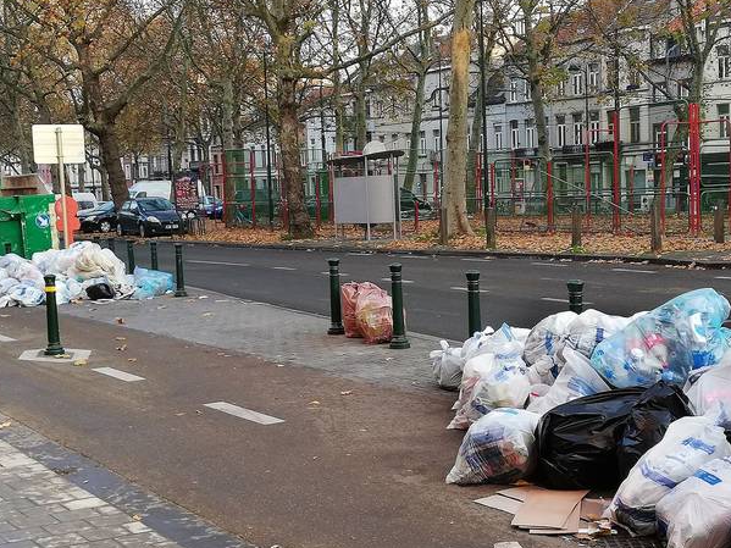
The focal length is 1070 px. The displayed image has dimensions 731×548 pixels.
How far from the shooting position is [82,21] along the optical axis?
29.6 metres

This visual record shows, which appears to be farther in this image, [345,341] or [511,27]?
[511,27]

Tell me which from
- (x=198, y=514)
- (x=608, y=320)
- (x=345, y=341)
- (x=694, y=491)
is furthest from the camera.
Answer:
(x=345, y=341)

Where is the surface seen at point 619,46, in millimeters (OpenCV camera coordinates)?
(8914, -7965, 36978)

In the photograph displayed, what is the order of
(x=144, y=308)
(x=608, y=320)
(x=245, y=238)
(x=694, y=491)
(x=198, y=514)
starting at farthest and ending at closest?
(x=245, y=238) → (x=144, y=308) → (x=608, y=320) → (x=198, y=514) → (x=694, y=491)

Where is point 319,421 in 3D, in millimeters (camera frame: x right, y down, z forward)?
(-325, 1050, 7659)

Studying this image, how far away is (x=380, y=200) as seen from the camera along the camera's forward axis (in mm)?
30907

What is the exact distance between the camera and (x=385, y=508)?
18.3ft

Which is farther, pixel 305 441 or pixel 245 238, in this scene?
pixel 245 238

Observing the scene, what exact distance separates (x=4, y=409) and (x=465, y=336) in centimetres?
487

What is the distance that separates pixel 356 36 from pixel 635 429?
38929mm

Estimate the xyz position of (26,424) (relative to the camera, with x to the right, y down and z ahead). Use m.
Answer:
(-2.49, 1.10, 8.05)

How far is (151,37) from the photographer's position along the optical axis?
43.2 metres

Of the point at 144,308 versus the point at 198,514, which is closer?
the point at 198,514

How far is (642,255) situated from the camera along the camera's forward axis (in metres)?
20.4

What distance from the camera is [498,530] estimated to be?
5.16m

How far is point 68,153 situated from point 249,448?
13134mm

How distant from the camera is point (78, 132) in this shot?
19.0m

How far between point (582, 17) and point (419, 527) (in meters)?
39.8

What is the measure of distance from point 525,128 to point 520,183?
38725mm

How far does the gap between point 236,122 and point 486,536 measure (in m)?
43.7

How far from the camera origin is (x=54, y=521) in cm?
542

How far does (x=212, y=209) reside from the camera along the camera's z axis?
5175 centimetres
